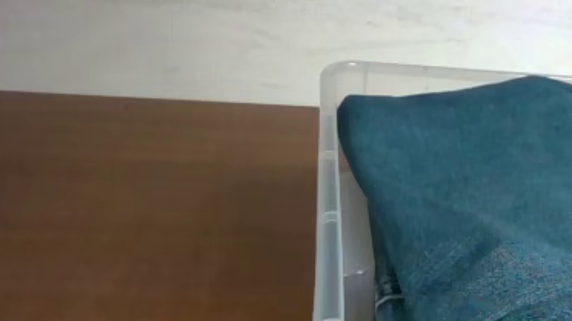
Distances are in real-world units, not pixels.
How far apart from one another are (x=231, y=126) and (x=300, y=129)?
7.7 cm

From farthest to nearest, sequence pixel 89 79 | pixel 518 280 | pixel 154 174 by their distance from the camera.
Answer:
pixel 89 79 → pixel 154 174 → pixel 518 280

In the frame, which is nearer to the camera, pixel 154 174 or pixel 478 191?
pixel 478 191

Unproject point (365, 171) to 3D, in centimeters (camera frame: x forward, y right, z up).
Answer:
(25.5, 4.1, -0.6)

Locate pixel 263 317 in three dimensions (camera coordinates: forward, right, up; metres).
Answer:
(0.325, -0.014, -0.103)

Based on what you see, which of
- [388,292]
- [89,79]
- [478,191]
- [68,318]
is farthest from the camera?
[89,79]

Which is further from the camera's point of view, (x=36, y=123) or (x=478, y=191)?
(x=36, y=123)

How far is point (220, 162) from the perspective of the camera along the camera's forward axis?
50.4cm

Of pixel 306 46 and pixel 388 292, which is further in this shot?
pixel 306 46

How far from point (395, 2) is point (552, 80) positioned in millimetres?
284

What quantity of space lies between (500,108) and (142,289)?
26.3 centimetres

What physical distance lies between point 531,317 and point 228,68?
513 mm

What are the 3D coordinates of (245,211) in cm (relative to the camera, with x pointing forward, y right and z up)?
(43.2, -3.3, -4.4)

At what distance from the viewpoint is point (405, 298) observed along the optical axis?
0.650 ft

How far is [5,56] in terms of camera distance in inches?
24.77

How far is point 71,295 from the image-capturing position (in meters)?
0.345

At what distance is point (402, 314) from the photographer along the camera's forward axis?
201 millimetres

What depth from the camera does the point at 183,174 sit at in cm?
48.3

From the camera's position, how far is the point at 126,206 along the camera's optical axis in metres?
0.436

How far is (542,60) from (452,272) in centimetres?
50.1

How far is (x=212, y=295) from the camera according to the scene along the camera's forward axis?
13.49 inches

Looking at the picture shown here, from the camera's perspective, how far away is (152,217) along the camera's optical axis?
42.2 cm

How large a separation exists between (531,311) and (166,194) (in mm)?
351
